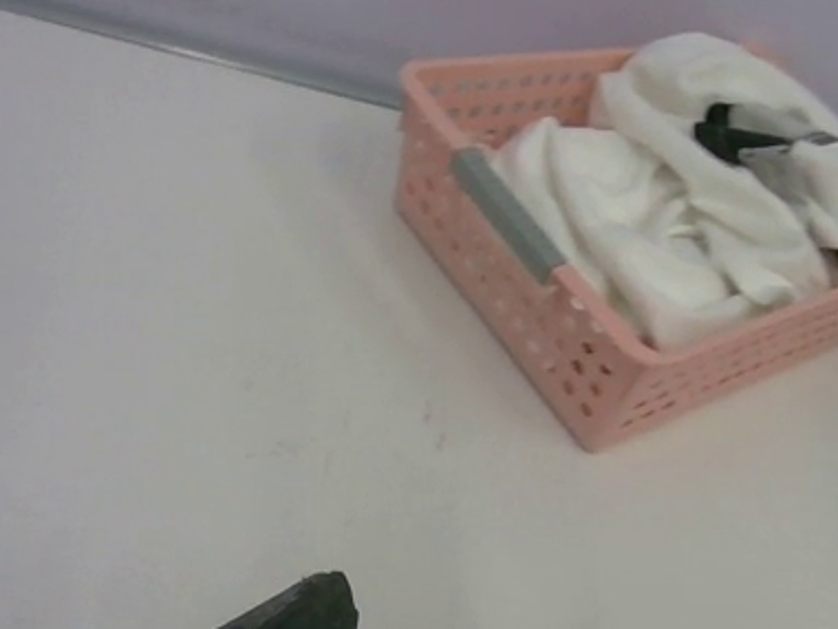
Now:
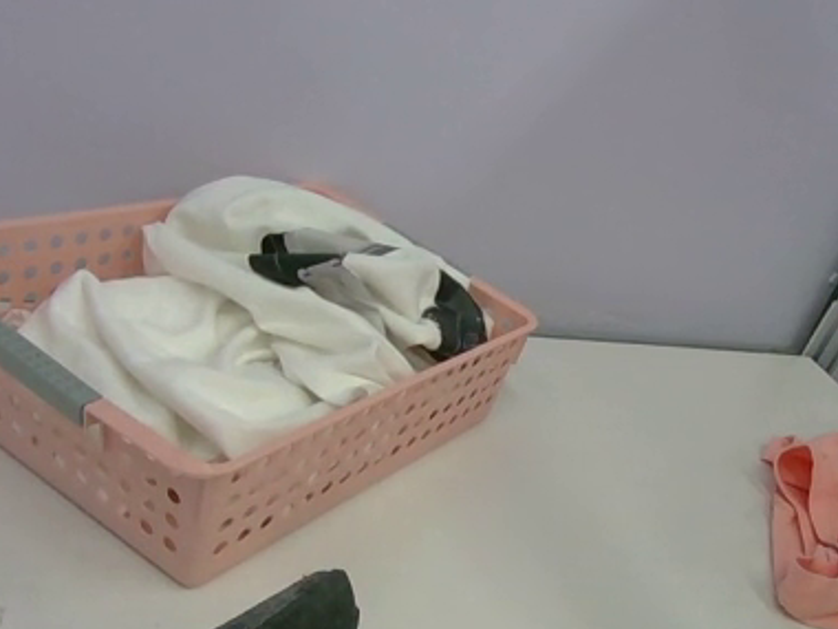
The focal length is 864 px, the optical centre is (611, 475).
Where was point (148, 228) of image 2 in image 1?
[605, 77]
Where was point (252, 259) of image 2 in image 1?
[697, 127]
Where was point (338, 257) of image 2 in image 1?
[785, 143]
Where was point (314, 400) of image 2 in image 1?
[733, 292]
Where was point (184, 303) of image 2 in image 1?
[626, 163]
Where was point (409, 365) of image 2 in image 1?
[822, 268]
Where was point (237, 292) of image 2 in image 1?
[678, 161]
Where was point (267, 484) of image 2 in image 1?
[686, 373]
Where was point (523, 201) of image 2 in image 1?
out of view
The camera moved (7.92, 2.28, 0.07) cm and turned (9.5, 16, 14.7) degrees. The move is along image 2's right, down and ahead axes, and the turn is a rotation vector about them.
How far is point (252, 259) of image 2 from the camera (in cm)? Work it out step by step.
In image 1: (697, 127)
Lens distortion: small
Without the rotation = (697, 127) rotated by (-9.5, -16, -14.7) degrees = (386, 298)
Disparity in x = 386 − 252 = 134 px
Pixels from centre = 386 − 611 = -225 px
Depth = (focal length × move right − pixels from centre × move ahead) ÷ disparity = (864 × 7.92 − (-225) × 0.07) ÷ 134 = (6842.88 − (-15.75)) ÷ 134 = 6858.63 ÷ 134 = 51.2 cm
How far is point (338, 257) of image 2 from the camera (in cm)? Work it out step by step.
In image 1: (785, 143)
Lens distortion: small
Without the rotation = (785, 143) rotated by (-9.5, -16, -14.7) degrees = (474, 298)
Disparity in x = 474 − 338 = 136 px
Pixels from centre = 474 − 611 = -137 px
Depth = (focal length × move right − pixels from centre × move ahead) ÷ disparity = (864 × 7.92 − (-137) × 0.07) ÷ 136 = (6842.88 − (-9.59)) ÷ 136 = 6852.47 ÷ 136 = 50.4 cm
